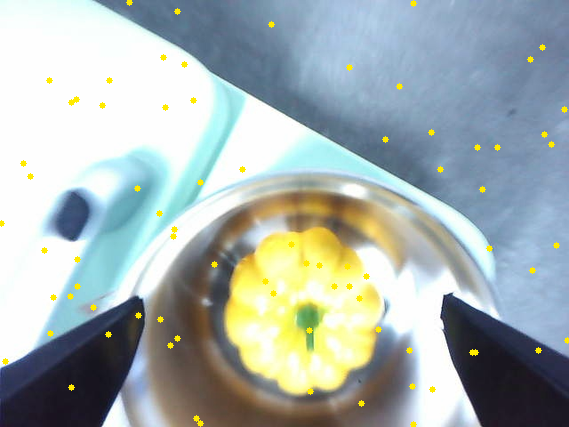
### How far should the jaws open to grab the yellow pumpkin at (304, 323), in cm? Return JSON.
{"answer_cm": 7.5}

